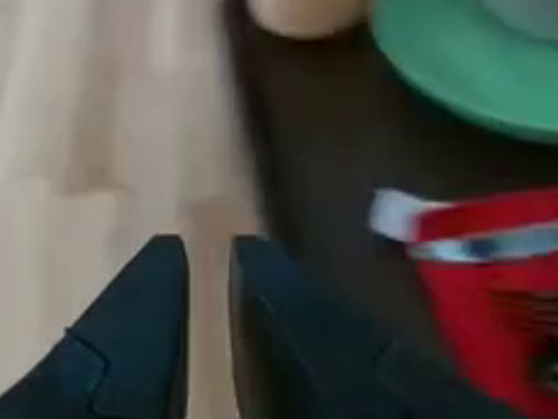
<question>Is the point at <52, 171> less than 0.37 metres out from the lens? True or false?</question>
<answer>false</answer>
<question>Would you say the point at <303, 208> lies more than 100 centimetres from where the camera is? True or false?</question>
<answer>false</answer>
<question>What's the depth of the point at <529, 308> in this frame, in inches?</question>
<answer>15.5 inches</answer>
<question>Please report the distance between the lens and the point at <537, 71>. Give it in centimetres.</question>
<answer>51.1 centimetres</answer>
